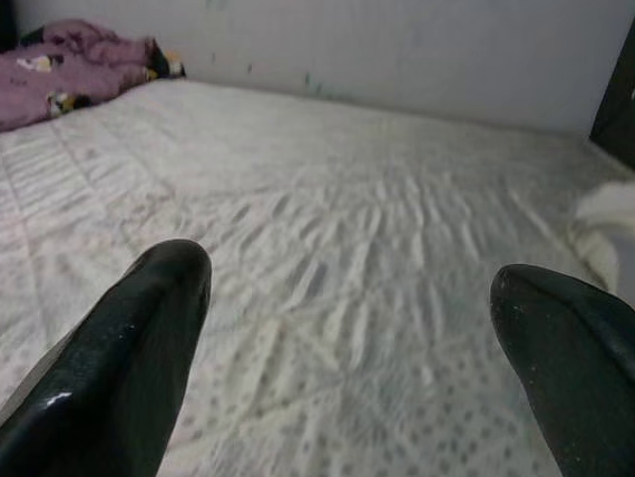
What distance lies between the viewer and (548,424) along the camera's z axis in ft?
0.262

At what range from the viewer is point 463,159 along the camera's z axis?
97.8cm

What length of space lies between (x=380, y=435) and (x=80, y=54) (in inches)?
55.92

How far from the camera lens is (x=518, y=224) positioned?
70.7cm

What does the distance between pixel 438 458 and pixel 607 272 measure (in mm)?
365

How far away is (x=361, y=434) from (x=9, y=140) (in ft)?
2.618

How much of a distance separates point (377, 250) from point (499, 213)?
28.0 cm

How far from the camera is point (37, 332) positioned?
386mm

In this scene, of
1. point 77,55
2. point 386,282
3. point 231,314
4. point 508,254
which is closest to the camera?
point 231,314

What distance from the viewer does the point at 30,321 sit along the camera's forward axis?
0.397 m

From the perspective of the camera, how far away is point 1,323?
0.392 meters

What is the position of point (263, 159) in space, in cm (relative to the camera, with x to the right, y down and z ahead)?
(-10.0, -14.5, 83.9)

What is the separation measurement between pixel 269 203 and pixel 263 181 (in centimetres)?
9.1

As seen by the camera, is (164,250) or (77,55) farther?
(77,55)

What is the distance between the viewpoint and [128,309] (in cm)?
6.9

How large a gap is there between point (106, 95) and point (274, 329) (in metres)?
0.933

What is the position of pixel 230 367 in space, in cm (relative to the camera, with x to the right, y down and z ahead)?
(-7.2, 10.6, 37.3)

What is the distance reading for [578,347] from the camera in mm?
70

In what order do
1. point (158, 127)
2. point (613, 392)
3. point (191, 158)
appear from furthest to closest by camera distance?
point (158, 127) → point (191, 158) → point (613, 392)

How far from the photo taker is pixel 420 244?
1.992ft

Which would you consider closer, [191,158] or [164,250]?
[164,250]

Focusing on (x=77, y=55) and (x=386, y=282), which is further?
(x=77, y=55)

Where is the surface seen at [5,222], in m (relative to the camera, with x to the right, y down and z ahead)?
(-0.374, -0.019, 0.546)
